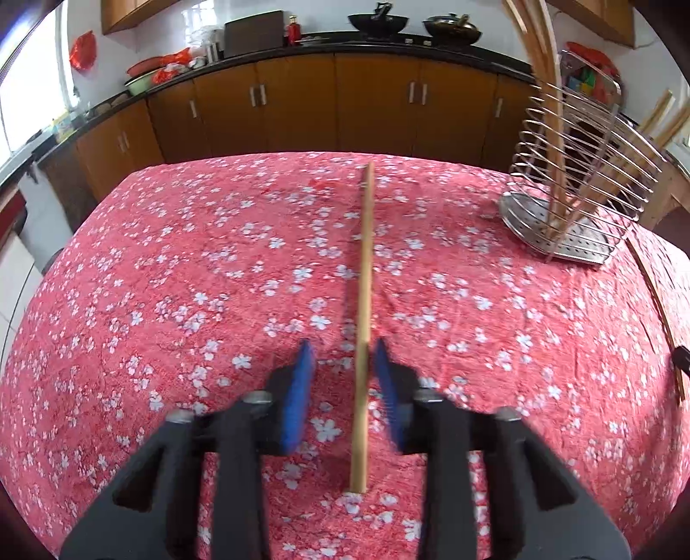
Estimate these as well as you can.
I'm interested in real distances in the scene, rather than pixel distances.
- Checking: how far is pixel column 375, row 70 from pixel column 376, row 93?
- Somewhere around 11.5 cm.
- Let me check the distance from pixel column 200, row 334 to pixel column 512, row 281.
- Looks like 20.2 cm.
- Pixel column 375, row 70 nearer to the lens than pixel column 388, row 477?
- No
